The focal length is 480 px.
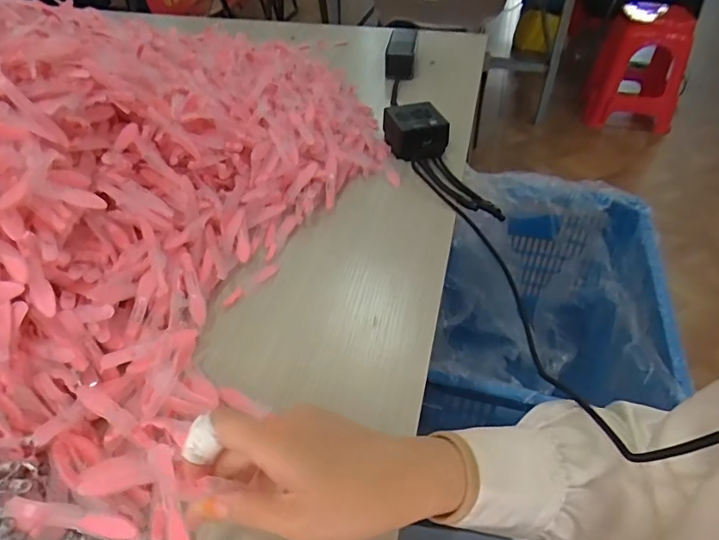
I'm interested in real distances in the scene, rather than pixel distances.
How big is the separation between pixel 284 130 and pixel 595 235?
950mm

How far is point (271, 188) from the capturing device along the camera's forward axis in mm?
558

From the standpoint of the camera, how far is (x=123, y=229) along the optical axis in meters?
0.476

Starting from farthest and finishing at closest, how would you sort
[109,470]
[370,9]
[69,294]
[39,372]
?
[370,9] > [69,294] > [39,372] > [109,470]

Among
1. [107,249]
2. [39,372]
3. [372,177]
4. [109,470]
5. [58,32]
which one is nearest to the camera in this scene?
[109,470]

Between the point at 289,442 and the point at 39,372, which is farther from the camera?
the point at 39,372

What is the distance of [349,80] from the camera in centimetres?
106.8

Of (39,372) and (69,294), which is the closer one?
(39,372)

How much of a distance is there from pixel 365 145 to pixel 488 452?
0.490 metres

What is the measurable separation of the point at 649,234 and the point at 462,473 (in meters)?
1.000

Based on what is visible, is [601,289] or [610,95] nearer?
[601,289]

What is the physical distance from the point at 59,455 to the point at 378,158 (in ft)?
1.664

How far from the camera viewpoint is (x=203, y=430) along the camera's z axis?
26.8 centimetres

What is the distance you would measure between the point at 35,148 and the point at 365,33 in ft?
2.680

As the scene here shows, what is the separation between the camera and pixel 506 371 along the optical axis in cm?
114.3

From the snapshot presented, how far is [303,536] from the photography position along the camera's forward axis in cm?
24.6

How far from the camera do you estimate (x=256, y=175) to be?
1.927 ft

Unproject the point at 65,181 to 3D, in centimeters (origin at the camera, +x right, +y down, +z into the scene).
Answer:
(-25.6, -7.7, 42.1)

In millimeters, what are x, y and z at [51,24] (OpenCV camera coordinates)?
(-336, -268, 526)

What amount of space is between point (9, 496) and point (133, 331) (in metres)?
0.148

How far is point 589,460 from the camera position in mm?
313

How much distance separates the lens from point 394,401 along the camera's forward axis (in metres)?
0.864

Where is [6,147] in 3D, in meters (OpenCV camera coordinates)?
(-0.301, -0.105, 0.410)
